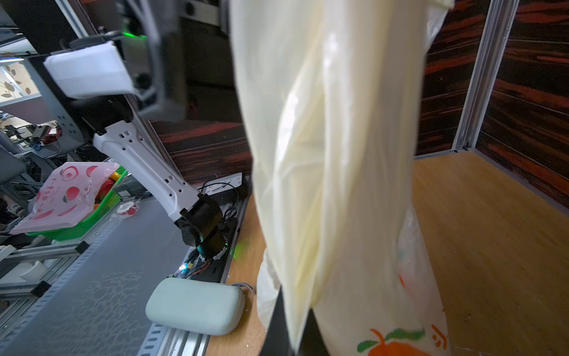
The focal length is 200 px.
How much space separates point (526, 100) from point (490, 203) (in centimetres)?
24.5

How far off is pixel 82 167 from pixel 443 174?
138.7 centimetres

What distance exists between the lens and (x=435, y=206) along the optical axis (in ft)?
1.559

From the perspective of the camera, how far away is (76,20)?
49.5 centimetres

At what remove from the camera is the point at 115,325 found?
0.411 metres

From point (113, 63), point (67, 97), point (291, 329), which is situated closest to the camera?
point (291, 329)

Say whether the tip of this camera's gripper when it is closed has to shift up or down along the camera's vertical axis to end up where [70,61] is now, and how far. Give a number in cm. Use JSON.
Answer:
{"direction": "up", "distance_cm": 18.6}

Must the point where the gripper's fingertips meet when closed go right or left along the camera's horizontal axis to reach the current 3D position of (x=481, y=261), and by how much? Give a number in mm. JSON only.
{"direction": "right", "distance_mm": 345}

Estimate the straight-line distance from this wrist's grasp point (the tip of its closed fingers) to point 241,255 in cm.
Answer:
42.9

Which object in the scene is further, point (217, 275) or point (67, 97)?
point (217, 275)

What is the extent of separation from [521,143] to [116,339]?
992mm

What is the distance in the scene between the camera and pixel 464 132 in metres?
0.638

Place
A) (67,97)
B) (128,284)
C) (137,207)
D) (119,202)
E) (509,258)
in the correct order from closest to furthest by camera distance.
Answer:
(67,97), (509,258), (128,284), (137,207), (119,202)

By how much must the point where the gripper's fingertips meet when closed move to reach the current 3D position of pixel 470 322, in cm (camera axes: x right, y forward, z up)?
(27.0, 20.3, -15.6)

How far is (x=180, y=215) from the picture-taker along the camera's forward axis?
397mm

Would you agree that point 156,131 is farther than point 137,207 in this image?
No

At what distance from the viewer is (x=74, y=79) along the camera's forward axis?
0.878 ft

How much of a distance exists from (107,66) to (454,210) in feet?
2.169

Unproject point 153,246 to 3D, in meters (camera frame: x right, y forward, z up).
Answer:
(-0.395, 0.569, -0.191)

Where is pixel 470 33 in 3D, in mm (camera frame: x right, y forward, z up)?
(465, 515, 346)

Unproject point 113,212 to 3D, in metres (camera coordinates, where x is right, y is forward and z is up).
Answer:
(-0.675, 0.756, -0.132)

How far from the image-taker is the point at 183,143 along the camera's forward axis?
2.307 feet

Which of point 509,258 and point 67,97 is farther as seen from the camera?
point 509,258

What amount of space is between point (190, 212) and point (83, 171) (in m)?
0.841

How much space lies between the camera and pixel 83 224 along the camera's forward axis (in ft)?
2.400

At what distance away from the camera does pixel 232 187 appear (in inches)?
25.35

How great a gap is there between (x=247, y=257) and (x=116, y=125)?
358 mm
